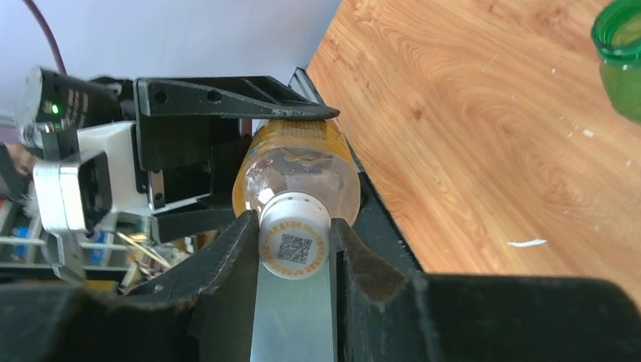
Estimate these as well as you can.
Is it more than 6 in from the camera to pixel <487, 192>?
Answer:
Yes.
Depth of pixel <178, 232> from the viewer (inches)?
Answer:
9.6 in.
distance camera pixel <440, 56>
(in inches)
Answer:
17.9 in.
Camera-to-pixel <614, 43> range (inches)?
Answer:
6.6 in.
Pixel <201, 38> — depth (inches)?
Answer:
26.7 in.
